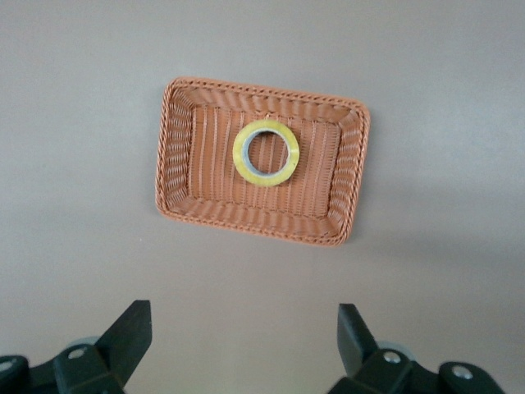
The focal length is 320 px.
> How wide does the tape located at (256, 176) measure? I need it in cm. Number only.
11.1
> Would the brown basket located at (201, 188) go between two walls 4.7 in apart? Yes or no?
no
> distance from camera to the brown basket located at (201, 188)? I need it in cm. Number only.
61.3
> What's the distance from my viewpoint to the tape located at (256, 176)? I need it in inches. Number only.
21.6
